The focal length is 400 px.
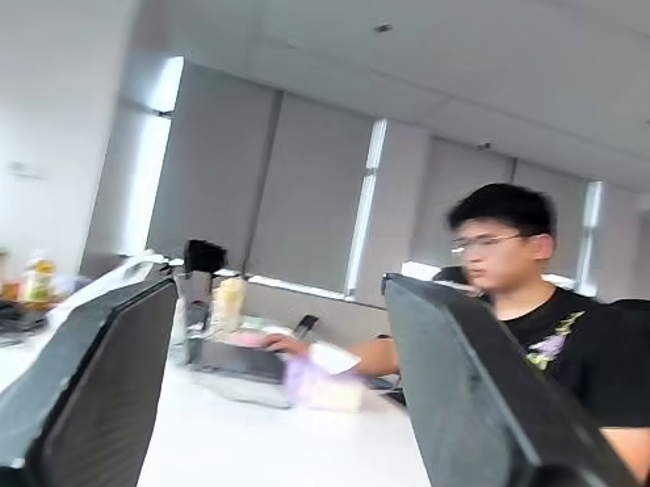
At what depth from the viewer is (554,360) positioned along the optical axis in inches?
32.31

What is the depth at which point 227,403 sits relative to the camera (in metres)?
0.57

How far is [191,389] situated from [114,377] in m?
0.59

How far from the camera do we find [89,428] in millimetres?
59

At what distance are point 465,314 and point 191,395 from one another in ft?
1.91

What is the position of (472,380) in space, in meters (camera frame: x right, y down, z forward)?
(0.023, 0.022, 0.065)

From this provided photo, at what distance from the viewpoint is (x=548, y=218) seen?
0.93 meters

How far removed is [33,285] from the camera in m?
0.94

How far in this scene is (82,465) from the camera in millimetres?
57

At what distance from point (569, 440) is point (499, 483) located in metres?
0.01

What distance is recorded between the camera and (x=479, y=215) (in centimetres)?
92.9

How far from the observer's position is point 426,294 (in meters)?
0.08

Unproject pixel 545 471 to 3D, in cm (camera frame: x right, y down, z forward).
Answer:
(2.8, 2.9, 5.3)

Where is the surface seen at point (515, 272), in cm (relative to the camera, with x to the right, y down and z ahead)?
(40.5, 6.4, 90.2)

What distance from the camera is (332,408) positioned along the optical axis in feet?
2.18
